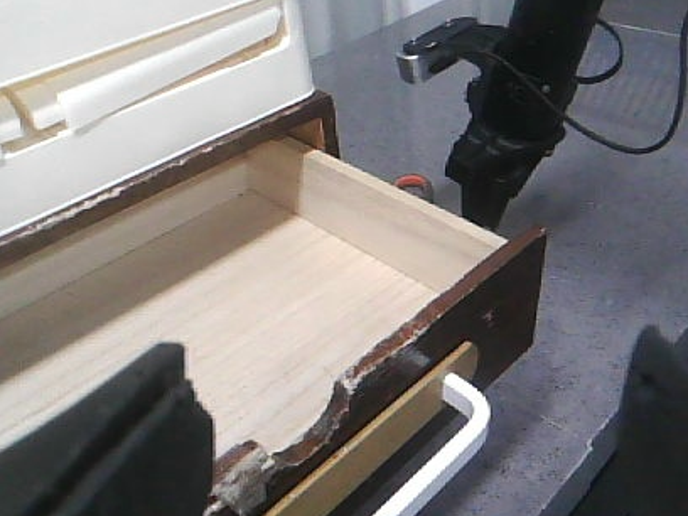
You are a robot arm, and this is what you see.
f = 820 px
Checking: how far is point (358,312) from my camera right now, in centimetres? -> 46.1 centimetres
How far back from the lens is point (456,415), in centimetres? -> 40.7 centimetres
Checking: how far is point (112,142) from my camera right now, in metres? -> 0.411 metres
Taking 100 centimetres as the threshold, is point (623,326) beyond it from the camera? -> No
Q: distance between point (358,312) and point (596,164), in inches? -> 16.6 inches
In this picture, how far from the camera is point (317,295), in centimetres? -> 47.5 centimetres
